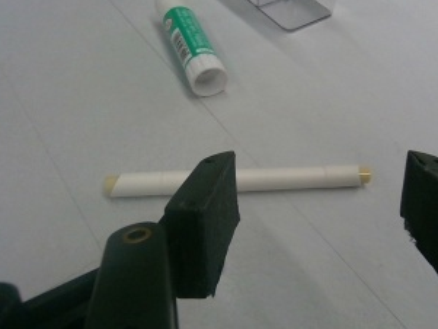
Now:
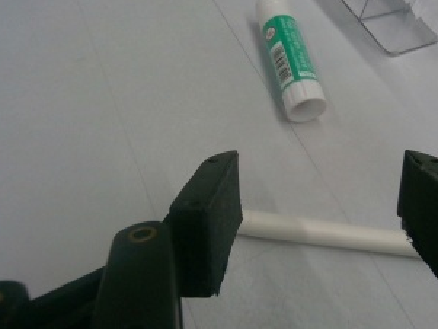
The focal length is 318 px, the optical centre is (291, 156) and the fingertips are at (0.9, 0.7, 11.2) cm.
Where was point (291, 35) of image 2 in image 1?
[187, 21]
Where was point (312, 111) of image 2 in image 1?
[217, 84]
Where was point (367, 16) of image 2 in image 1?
[264, 3]
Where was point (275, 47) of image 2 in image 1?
[174, 33]
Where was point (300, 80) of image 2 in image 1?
[197, 56]
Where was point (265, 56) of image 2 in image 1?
[169, 46]
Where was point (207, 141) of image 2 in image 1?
[119, 125]
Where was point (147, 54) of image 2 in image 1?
[53, 61]
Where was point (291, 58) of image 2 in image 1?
[188, 40]
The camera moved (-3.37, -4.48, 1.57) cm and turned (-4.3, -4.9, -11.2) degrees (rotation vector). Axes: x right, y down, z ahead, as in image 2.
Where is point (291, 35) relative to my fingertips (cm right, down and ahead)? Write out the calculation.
Same point in image 1: (187, 21)
Lens distortion: small
Corrected for the turn = (187, 21) rotated by (4.3, 4.9, 11.2) degrees = (244, -20)
Parallax in y = -20 - 35 = -55 px
Pixels from centre = -20 - 156 = -176 px
Depth = (focal length * move down - pixels from centre * move ahead) / parallax = (318 * (-4.48) - (-176) * 1.57) / (-55) = (-1424.64 - (-276.32)) / (-55) = -1148.32 / (-55) = 20.9 cm
Right of the camera = (x - centre x) * depth / focal length = (291 - 291) * 20.9 / 318 = 0.0 cm
Down from the camera = (y - centre y) * depth / focal length = (35 - 156) * 20.9 / 318 = -8.0 cm
From the fingertips = (right, down, depth) - fingertips = (0.0, -8.0, 20.9) - (0.9, 0.7, 11.2) = (-0.9, -8.7, 9.7) cm
Would closing now pinch that exact spot? no
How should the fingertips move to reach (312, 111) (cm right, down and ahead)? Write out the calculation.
Same point in image 1: (217, 84)
Lens distortion: small
Corrected for the turn = (217, 84) rotated by (4.3, 4.9, 11.2) degrees = (261, 49)
Parallax in y = 49 - 111 = -62 px
Pixels from centre = 49 - 156 = -107 px
Depth = (focal length * move down - pixels from centre * move ahead) / parallax = (318 * (-4.48) - (-107) * 1.57) / (-62) = (-1424.64 - (-167.99)) / (-62) = -1256.65 / (-62) = 20.3 cm
Right of the camera = (x - centre x) * depth / focal length = (312 - 291) * 20.3 / 318 = 1.3 cm
Down from the camera = (y - centre y) * depth / focal length = (111 - 156) * 20.3 / 318 = -2.9 cm
From the fingertips = (right, down, depth) - fingertips = (1.3, -2.9, 20.3) - (0.9, 0.7, 11.2) = (0.4, -3.6, 9.1) cm
Would closing now pinch that exact spot? no
